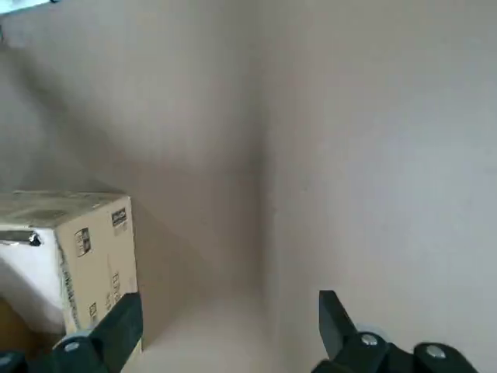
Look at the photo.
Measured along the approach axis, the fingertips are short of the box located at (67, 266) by 235 millimeters.
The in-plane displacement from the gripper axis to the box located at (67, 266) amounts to 235 millimeters left and 78 millimeters down.
